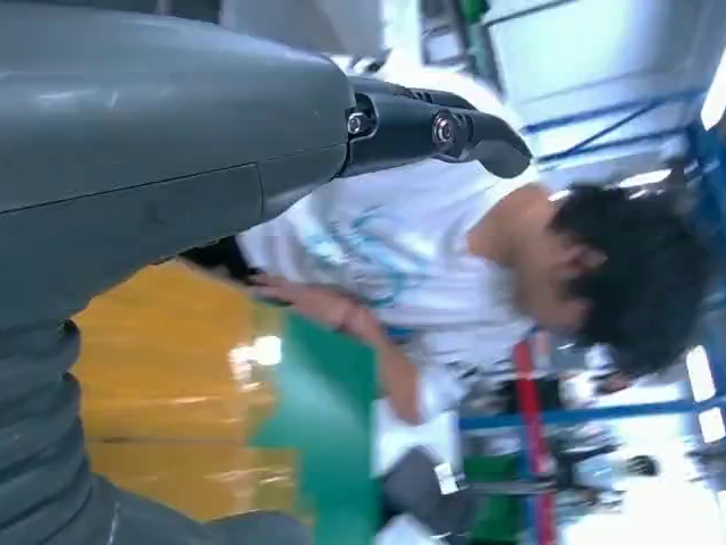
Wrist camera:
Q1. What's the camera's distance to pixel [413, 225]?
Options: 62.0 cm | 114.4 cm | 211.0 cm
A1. 62.0 cm

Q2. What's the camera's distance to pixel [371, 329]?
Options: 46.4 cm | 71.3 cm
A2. 71.3 cm

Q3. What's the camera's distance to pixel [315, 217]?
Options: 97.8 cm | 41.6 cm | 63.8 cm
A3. 63.8 cm

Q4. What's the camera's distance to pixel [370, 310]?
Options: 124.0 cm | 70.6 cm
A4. 70.6 cm

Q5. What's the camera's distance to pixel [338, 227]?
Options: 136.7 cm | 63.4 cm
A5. 63.4 cm

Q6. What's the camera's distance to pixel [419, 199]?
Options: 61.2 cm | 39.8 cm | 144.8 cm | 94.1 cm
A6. 61.2 cm

